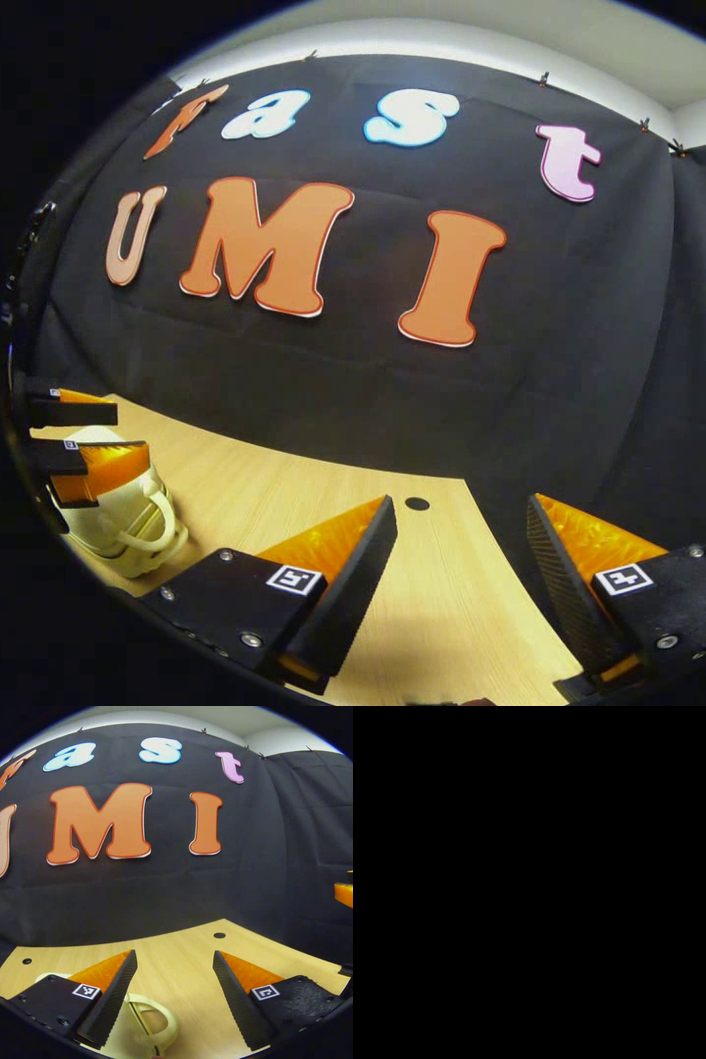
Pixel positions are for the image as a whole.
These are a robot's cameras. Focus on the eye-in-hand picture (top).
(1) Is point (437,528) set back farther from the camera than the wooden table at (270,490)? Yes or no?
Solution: No
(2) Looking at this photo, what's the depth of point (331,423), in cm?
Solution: About 67.5 cm
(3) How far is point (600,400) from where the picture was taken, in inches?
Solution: About 22.4 in
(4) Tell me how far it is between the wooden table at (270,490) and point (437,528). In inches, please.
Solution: About 13.3 in
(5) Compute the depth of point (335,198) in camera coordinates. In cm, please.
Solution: About 55.5 cm
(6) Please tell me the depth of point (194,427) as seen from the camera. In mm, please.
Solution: About 752 mm
